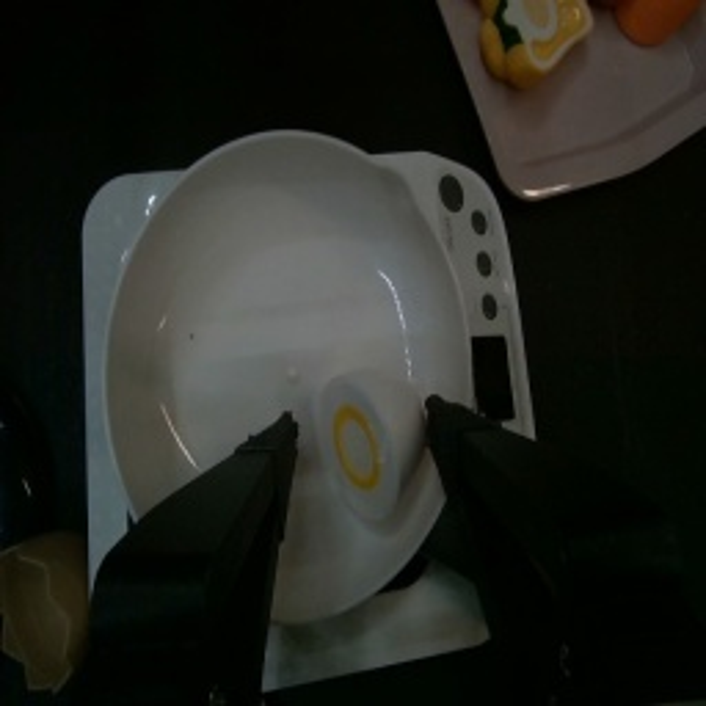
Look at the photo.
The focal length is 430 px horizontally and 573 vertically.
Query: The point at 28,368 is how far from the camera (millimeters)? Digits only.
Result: 162
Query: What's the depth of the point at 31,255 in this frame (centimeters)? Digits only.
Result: 17
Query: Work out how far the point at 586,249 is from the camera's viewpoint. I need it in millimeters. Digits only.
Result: 221
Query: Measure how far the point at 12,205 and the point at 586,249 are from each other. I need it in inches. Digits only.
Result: 10
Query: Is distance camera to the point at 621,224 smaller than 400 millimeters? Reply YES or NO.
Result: YES.
